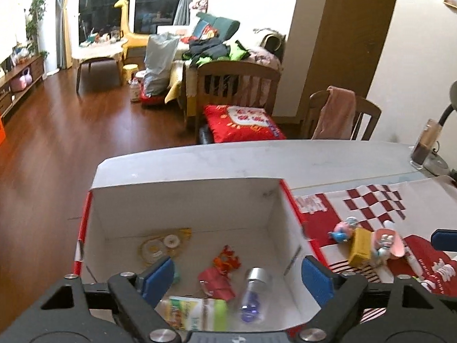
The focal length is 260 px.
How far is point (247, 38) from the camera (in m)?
1.946
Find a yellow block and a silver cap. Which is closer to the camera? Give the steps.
Yellow block: at (359, 254), depth ≈ 38.4 cm
Silver cap: at (257, 274), depth ≈ 32.8 cm
Comparison: 32.8 < 38.4
Answer: silver cap
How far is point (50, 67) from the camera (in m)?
2.951
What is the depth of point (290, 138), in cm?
223.9
